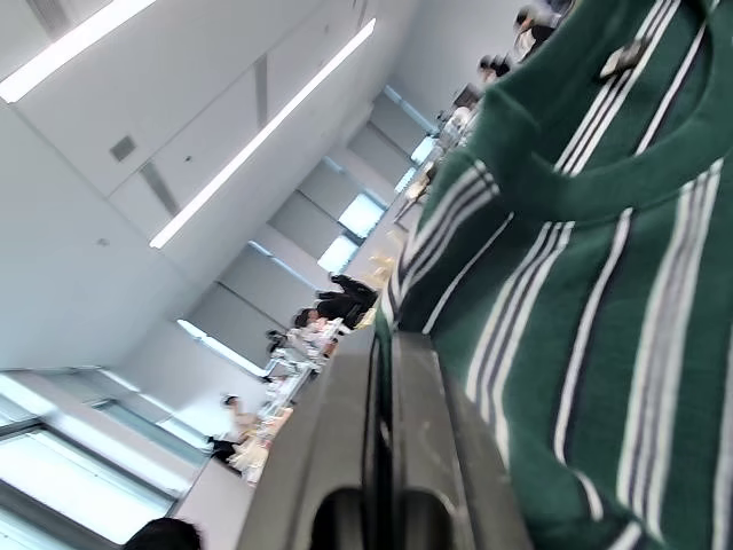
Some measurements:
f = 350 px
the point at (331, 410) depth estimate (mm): 63
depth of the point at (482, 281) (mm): 111
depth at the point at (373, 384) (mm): 69
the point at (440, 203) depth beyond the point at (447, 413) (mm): 32
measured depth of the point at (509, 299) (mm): 110
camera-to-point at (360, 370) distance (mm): 71
